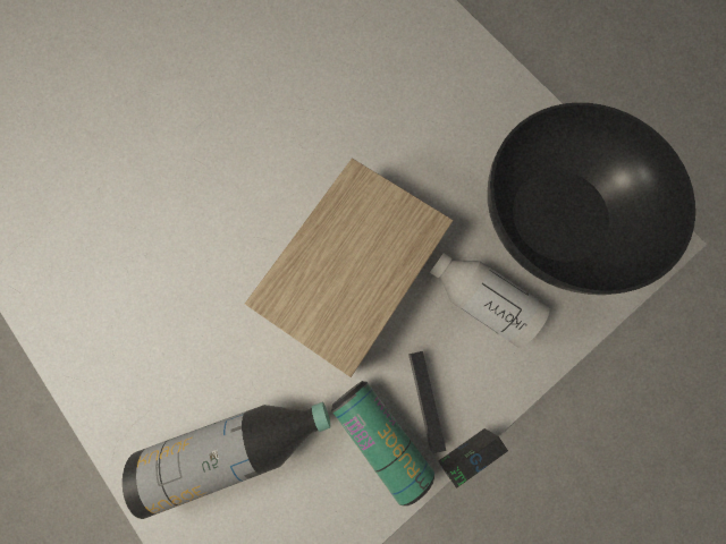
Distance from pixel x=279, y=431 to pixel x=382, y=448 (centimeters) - 11 cm
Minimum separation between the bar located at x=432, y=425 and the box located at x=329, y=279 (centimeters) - 5 cm
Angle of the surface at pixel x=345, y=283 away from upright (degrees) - 90°
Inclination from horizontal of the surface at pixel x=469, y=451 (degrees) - 89°
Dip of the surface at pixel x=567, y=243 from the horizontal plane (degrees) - 0°
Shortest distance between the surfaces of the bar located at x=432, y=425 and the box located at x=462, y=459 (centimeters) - 1 cm
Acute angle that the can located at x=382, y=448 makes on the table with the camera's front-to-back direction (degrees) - 40°
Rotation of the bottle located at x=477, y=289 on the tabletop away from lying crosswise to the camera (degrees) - 35°
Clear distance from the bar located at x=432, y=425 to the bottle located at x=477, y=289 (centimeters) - 7 cm
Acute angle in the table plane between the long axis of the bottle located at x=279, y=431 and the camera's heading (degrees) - 68°
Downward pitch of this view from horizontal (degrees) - 78°
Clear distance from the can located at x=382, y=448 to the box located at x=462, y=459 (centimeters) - 1 cm
